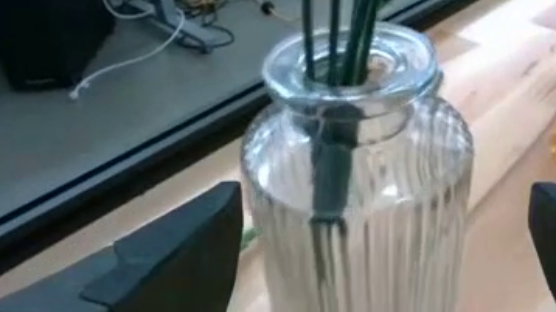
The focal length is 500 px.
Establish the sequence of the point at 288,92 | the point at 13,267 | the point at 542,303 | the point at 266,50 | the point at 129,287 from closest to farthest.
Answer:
the point at 129,287 → the point at 288,92 → the point at 542,303 → the point at 13,267 → the point at 266,50

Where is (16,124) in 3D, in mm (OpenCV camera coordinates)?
(-947, -119, 1962)

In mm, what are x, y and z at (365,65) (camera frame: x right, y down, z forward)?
(17, -17, 95)

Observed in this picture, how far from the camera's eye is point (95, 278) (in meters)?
0.070

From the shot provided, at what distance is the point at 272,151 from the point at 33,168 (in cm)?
182.3

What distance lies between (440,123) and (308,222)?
3.3 cm

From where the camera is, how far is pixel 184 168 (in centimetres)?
28.9

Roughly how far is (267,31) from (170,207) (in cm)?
213.4

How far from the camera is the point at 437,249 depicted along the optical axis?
0.356 ft

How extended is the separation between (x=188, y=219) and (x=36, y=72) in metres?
2.265

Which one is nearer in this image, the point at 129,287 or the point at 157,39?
the point at 129,287

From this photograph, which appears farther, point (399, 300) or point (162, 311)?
point (399, 300)

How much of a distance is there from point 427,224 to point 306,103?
36mm

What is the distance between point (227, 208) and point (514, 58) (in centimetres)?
30.4

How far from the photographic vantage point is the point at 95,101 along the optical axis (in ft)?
6.620

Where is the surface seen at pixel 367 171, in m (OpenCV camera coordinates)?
(0.017, 0.003, 0.095)

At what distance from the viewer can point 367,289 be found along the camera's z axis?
109 millimetres

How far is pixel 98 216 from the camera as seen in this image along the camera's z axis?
268 mm

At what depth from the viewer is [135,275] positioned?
0.230 feet

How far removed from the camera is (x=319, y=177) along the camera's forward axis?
0.096m

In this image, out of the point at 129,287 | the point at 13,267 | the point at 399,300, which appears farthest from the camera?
the point at 13,267

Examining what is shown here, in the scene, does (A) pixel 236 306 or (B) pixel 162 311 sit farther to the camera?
(A) pixel 236 306

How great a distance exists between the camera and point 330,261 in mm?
104
